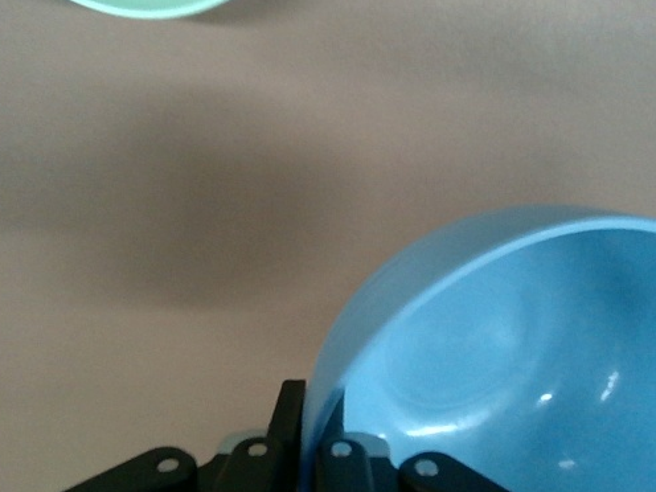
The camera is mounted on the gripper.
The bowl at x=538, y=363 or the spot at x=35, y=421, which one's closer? Looking at the spot at x=35, y=421 and the bowl at x=538, y=363, what sits nearer the lens is the bowl at x=538, y=363.
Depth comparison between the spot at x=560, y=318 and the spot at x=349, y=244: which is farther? Of the spot at x=560, y=318 and the spot at x=349, y=244, the more distant from the viewpoint is the spot at x=349, y=244.
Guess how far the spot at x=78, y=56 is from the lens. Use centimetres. In camera coordinates, the spot at x=78, y=56 has a depth of 25.7 centimetres.
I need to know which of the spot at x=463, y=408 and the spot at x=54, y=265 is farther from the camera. Out of the spot at x=463, y=408 and the spot at x=54, y=265, the one further from the camera is the spot at x=54, y=265.
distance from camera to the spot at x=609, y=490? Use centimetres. The range from the camera to the spot at x=609, y=490 is 17.9 centimetres.
